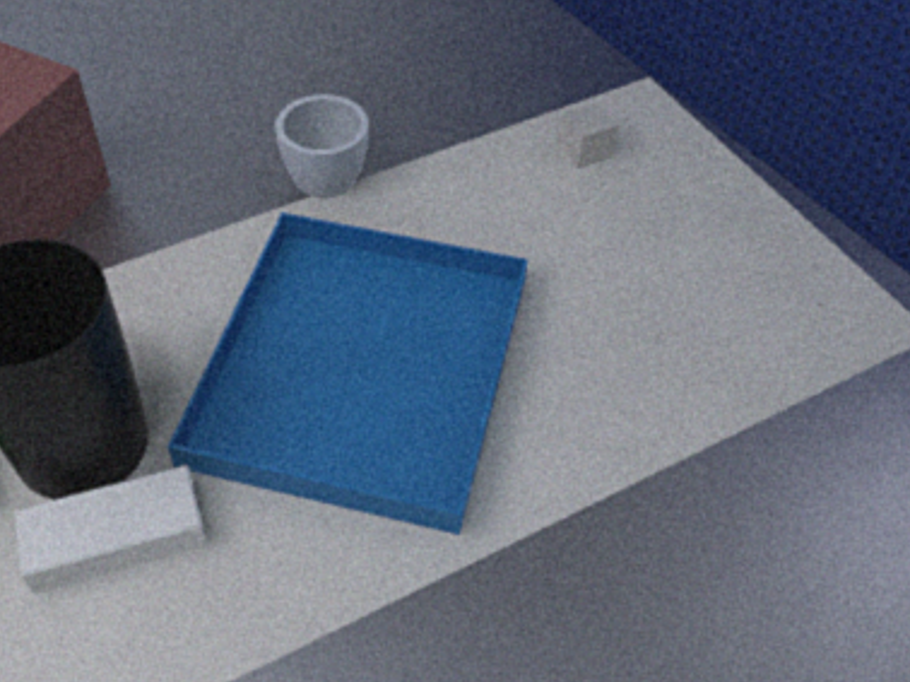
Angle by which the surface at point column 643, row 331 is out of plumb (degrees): 90
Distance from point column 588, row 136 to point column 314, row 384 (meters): 0.217
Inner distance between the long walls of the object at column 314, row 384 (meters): 0.129
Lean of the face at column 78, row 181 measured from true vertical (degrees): 0
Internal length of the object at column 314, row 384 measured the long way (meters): 0.150
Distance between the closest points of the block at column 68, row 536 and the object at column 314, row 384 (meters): 0.006
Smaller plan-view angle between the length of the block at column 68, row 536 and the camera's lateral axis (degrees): 20
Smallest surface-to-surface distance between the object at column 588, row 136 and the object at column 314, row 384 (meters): 0.096
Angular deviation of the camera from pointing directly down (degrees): 39
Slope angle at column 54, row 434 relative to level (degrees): 89
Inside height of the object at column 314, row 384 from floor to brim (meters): 0.015
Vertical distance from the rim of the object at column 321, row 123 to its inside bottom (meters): 0.034
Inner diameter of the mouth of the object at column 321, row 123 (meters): 0.043
